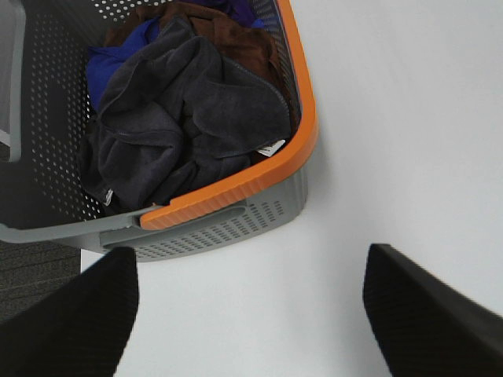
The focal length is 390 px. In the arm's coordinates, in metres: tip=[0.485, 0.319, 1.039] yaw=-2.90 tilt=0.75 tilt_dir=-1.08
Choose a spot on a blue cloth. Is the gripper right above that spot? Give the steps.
Blue cloth: at (118, 59)
Spot straight below the gripper: (308, 305)
Offset right in the picture ≈ -0.216 m
Offset up in the picture ≈ 0.286 m
Picture right, in the arm's axes = (cos(yaw), sin(yaw)) = (cos(-2.90), sin(-2.90)) = (-0.971, -0.239)
Picture up, in the arm's axes = (-sin(yaw), cos(yaw)) = (0.239, -0.971)
Move = offset right * picture right + offset up * picture up = -0.216 * (-0.971, -0.239) + 0.286 * (0.239, -0.971) = (0.278, -0.226) m
Goal = tip + move = (0.485, 0.319) + (0.278, -0.226) = (0.763, 0.093) m
Distance to move = sqrt(0.278^2 + (-0.226)^2) = 0.358 m
Lined up (within 0.02 m)? 0.358 >= 0.02, so no
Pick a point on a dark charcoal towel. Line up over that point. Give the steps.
Dark charcoal towel: at (181, 118)
Spot straight below the gripper: (308, 305)
Offset right in the picture ≈ -0.130 m
Offset up in the picture ≈ 0.197 m
Picture right, in the arm's axes = (cos(yaw), sin(yaw)) = (cos(-2.90), sin(-2.90)) = (-0.971, -0.239)
Picture up, in the arm's axes = (-sin(yaw), cos(yaw)) = (0.239, -0.971)
Move = offset right * picture right + offset up * picture up = -0.130 * (-0.971, -0.239) + 0.197 * (0.239, -0.971) = (0.173, -0.160) m
Goal = tip + move = (0.485, 0.319) + (0.173, -0.160) = (0.658, 0.159) m
Distance to move = sqrt(0.173^2 + (-0.160)^2) = 0.236 m
Lined up already (within 0.02 m)? 0.236 >= 0.02, so no
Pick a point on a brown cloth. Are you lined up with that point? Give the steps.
Brown cloth: at (236, 36)
Spot straight below the gripper: (308, 305)
Offset right in the picture ≈ -0.065 m
Offset up in the picture ≈ 0.290 m
Picture right, in the arm's axes = (cos(yaw), sin(yaw)) = (cos(-2.90), sin(-2.90)) = (-0.971, -0.239)
Picture up, in the arm's axes = (-sin(yaw), cos(yaw)) = (0.239, -0.971)
Move = offset right * picture right + offset up * picture up = -0.065 * (-0.971, -0.239) + 0.290 * (0.239, -0.971) = (0.132, -0.266) m
Goal = tip + move = (0.485, 0.319) + (0.132, -0.266) = (0.617, 0.053) m
Distance to move = sqrt(0.132^2 + (-0.266)^2) = 0.297 m
Lined up (within 0.02 m)? 0.297 >= 0.02, so no
